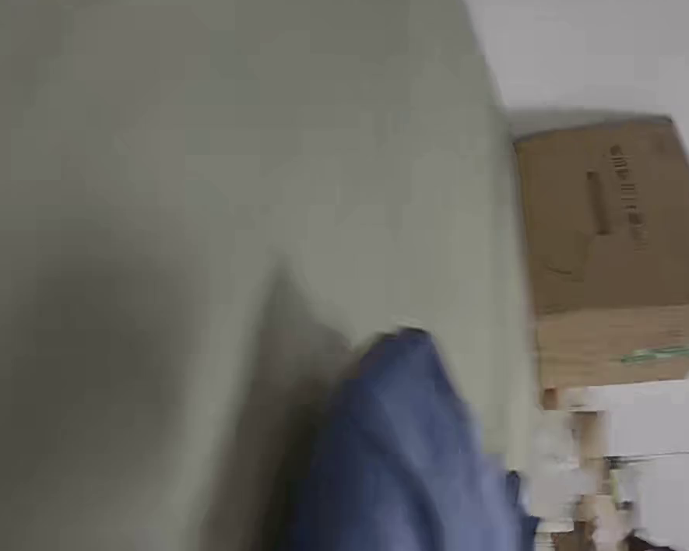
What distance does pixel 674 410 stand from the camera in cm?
234.4

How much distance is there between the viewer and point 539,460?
0.800 metres

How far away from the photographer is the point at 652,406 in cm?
240.4

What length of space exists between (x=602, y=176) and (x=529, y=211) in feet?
0.743

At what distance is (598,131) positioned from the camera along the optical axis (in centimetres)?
108.9

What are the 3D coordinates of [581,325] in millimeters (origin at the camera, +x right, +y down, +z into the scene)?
(525, 90, 892)

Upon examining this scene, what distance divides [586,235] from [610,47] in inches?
19.60

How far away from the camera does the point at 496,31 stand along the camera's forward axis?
946 millimetres

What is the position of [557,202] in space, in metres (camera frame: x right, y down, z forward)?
(0.513, -0.205, 1.020)

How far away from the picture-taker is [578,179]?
1032 mm

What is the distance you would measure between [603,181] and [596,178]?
0.020 m

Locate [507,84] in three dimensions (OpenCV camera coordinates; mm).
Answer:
(400, -529, 1076)

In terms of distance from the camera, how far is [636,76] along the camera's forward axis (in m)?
0.935

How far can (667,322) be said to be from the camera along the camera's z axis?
2.648 feet

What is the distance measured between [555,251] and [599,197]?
0.204 meters

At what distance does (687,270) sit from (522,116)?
2.019 ft

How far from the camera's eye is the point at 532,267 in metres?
0.954

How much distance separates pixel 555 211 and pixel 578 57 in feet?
1.355
